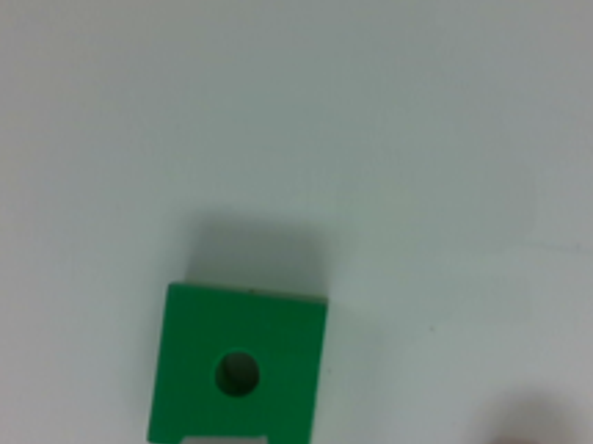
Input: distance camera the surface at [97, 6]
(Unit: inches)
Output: approximately 13.6 inches
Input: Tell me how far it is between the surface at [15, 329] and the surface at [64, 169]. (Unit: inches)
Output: approximately 2.7 inches
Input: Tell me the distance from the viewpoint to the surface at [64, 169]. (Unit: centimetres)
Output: approximately 34.6 centimetres
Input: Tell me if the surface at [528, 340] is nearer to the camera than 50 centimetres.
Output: yes
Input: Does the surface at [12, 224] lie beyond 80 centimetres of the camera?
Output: no
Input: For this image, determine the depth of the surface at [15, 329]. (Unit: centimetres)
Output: approximately 34.6 centimetres
